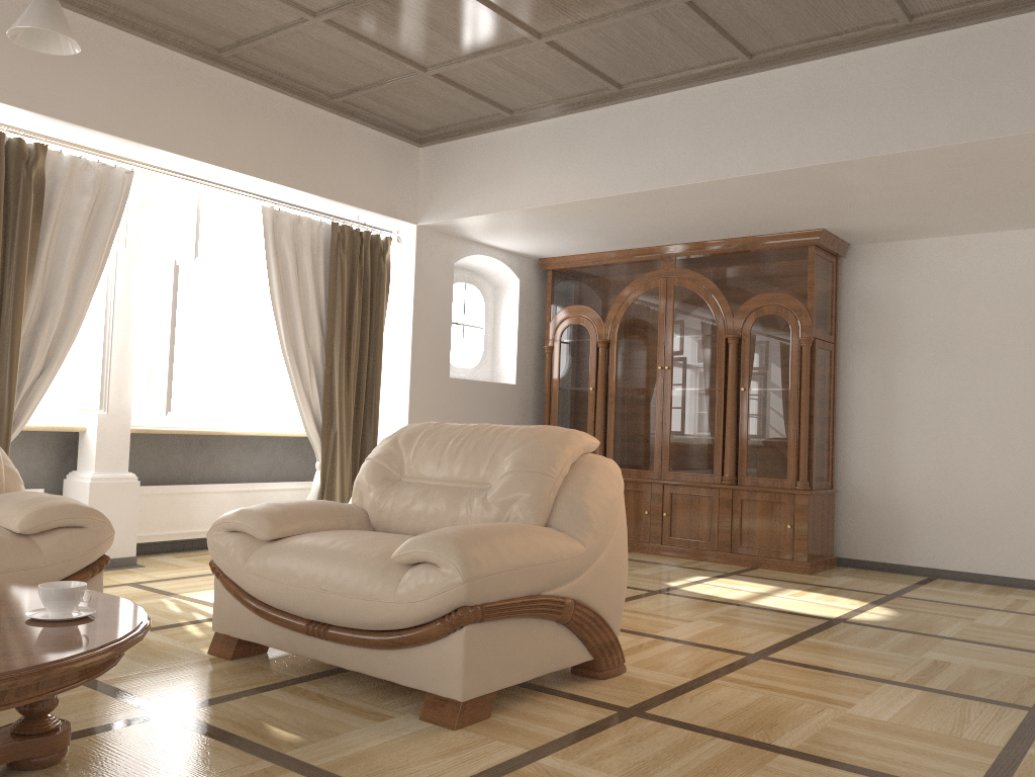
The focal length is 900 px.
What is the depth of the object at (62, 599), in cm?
212.8
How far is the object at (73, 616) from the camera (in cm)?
213.1
